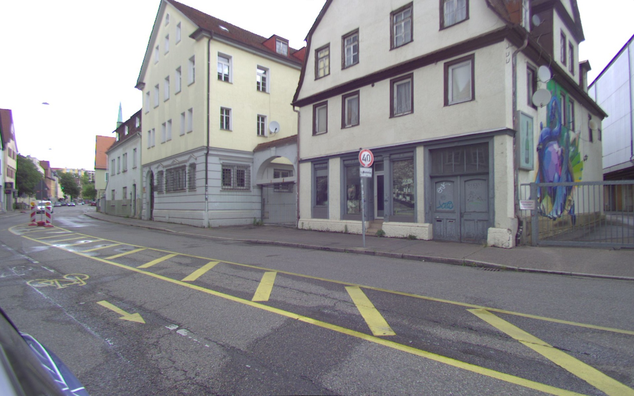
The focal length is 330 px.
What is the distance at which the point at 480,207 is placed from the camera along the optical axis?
1114cm

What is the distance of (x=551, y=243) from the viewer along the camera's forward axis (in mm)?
10282

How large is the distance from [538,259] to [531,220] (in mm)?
3105

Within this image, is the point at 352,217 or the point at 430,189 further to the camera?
the point at 352,217

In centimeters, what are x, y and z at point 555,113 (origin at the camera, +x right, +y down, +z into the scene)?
(1024, -340, 1384)

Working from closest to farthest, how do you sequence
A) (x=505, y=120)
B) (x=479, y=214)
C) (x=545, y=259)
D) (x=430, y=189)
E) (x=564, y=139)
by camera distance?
(x=545, y=259) < (x=505, y=120) < (x=479, y=214) < (x=430, y=189) < (x=564, y=139)

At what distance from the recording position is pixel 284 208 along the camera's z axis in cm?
2249

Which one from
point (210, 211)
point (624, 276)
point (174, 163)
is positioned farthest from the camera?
point (174, 163)

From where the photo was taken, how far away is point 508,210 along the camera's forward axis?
10309 millimetres

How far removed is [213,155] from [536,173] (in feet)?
51.6

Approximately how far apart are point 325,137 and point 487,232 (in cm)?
837

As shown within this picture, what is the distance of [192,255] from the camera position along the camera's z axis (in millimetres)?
9743

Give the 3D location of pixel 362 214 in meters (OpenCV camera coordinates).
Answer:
(2.26, 0.77, 14.74)

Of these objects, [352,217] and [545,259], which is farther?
[352,217]

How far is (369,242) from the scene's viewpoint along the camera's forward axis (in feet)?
40.7

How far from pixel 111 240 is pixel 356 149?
11.2 m

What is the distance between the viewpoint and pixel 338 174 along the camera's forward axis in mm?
15473

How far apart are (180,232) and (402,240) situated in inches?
466

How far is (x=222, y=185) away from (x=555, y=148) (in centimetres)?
1661

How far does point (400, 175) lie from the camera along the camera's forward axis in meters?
13.3

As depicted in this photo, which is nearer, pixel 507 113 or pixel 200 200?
pixel 507 113

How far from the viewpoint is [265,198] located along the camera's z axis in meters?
21.5

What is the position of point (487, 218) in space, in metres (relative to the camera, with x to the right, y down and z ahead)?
(5.84, 0.71, 10.95)
